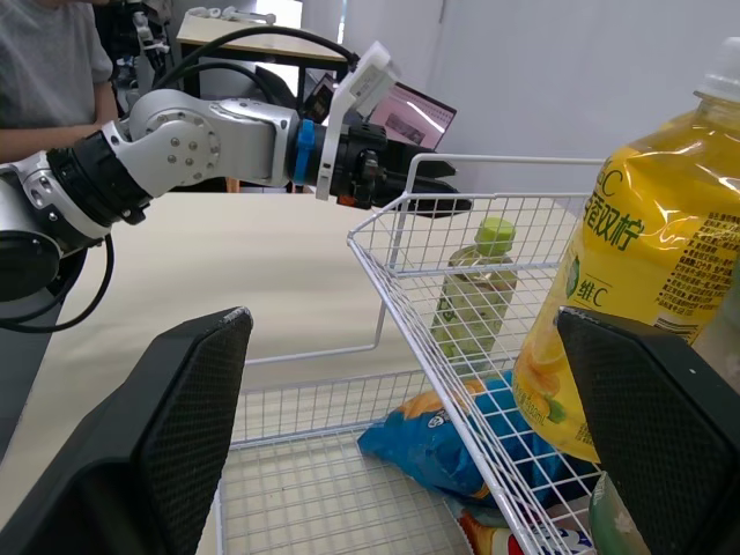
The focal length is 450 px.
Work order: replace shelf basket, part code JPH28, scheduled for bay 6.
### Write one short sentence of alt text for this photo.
A robot arm reaches toward a white wire rack of drinks and snacks on a table.

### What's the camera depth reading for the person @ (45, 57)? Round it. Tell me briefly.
It's about 102 centimetres away.

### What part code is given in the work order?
Part code JPH28

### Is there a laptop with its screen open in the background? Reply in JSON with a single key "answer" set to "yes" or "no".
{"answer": "yes"}

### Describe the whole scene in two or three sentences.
A white wire rack with two levels stands on a pale table, holding drink bottles and colourful snack packages. A white and black robot arm reaches in from the left, and two dark gripper fingers frame the bottom of the view. Part of a person in a grey shirt is visible in the background.

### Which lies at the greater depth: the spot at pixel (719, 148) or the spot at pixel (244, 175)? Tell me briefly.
Probably the spot at pixel (244, 175).

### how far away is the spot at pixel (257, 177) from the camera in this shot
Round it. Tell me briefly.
Roughly 33 centimetres.

